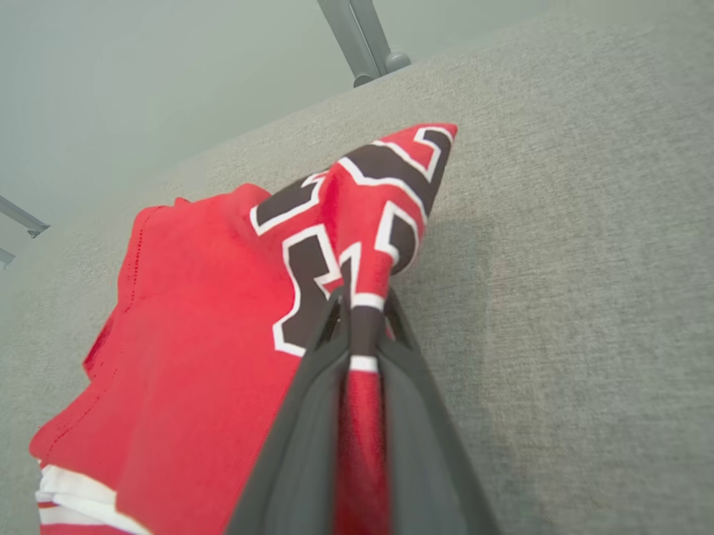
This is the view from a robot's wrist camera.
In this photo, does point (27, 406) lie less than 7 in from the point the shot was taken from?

no

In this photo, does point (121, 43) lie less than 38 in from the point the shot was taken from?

yes

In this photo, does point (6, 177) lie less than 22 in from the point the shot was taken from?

no

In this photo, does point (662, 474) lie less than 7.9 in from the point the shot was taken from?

yes

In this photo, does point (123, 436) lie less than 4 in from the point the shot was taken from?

no

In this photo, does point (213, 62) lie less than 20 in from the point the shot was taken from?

no

